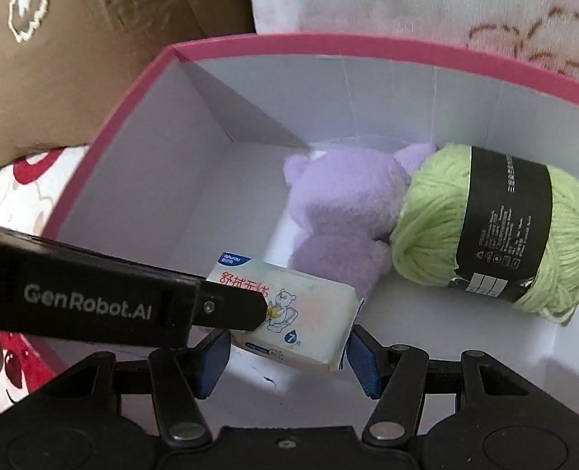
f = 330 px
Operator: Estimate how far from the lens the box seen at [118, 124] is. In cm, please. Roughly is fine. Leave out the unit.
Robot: 18
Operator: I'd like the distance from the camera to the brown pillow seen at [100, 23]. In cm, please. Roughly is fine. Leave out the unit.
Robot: 19
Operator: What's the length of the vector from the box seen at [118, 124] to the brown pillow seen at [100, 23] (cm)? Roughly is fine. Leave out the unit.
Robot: 10
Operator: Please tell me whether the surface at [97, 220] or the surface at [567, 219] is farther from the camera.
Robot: surface at [97, 220]
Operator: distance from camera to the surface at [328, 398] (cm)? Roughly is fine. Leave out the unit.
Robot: 18
